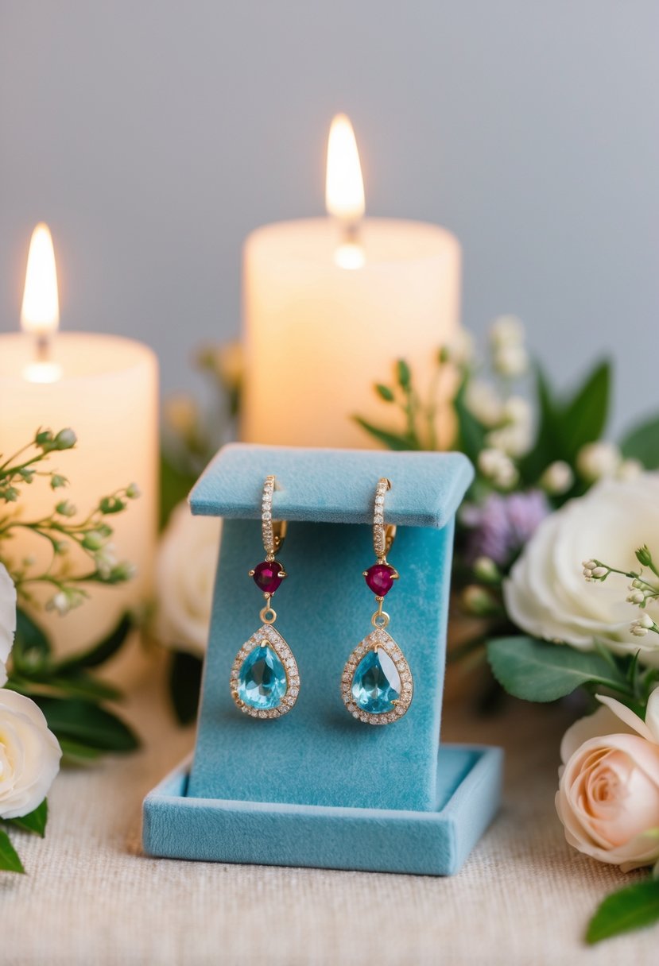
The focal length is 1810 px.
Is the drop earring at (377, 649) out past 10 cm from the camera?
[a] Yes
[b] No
a
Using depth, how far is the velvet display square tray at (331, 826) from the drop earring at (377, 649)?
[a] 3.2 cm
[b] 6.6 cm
a
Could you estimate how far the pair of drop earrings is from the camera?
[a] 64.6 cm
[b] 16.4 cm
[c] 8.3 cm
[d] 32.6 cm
d
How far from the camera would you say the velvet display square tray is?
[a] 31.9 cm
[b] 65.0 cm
a
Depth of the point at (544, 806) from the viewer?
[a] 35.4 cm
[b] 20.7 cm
a
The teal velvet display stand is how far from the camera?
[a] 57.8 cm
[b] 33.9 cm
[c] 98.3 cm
b
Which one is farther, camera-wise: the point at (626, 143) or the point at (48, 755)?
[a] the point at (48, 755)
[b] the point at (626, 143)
b
